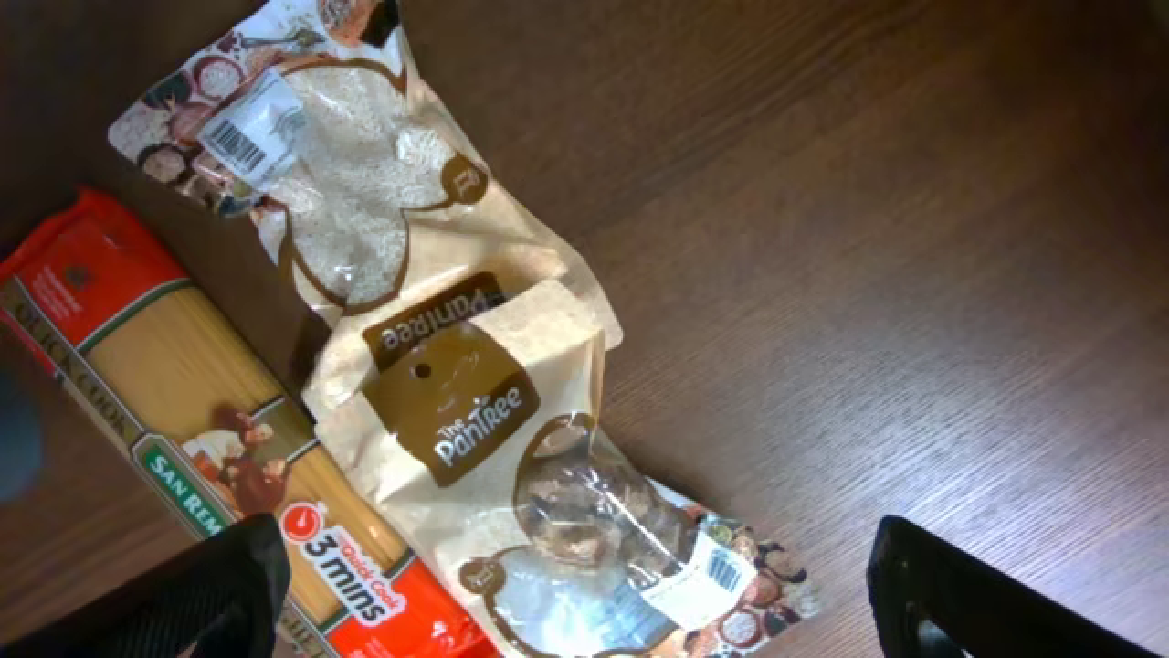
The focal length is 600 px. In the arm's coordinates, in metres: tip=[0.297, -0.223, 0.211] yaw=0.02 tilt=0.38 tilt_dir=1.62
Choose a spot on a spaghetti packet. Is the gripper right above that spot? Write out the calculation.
Spaghetti packet: at (106, 311)
Where the gripper would land: (585, 383)
Offset right in the image ≈ -0.231 m
Offset up in the image ≈ 0.032 m
Image right, in the arm's axes = (cos(yaw), sin(yaw)) = (cos(0.02), sin(0.02)) = (1.000, 0.020)
Image up, in the arm's axes = (-sin(yaw), cos(yaw)) = (-0.020, 1.000)
Move = offset right × image right + offset up × image up = -0.231 × (1.000, 0.020) + 0.032 × (-0.020, 1.000) = (-0.232, 0.027) m
New position = tip + move = (0.297, -0.223) + (-0.232, 0.027) = (0.065, -0.196) m
Distance to move = √((-0.232)² + 0.027²) = 0.234 m
Lined up (within 0.02 m)? 0.234 ≥ 0.02, so no
